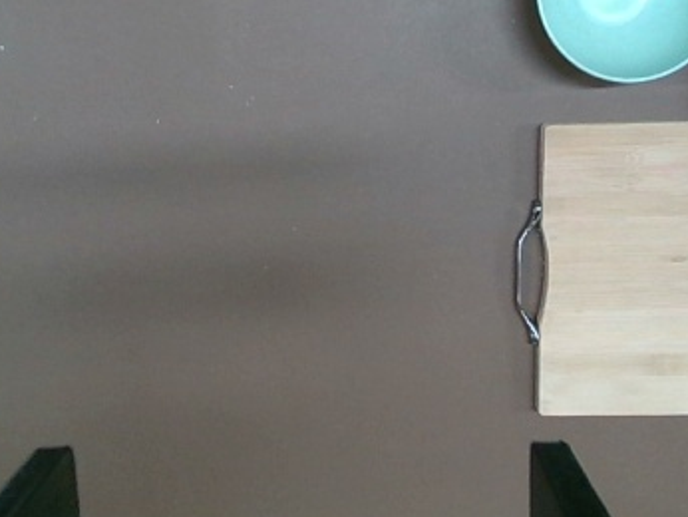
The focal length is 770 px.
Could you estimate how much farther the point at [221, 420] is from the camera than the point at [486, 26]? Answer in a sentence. Along the depth axis, the point at [221, 420] lies beyond the point at [486, 26] by 92 millimeters.
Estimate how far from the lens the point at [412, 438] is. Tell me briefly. The point at [412, 438] sits 656 millimeters from the camera.
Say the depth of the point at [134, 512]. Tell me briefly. The depth at the point at [134, 512] is 686 millimeters.
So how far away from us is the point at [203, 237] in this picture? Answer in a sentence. Relative to the camera, the point at [203, 237] sits at a depth of 622 millimeters.
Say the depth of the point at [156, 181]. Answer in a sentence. The camera's distance to the point at [156, 181] comes out to 612 millimeters.
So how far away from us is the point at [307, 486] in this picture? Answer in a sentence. The picture puts the point at [307, 486] at a depth of 672 millimeters.
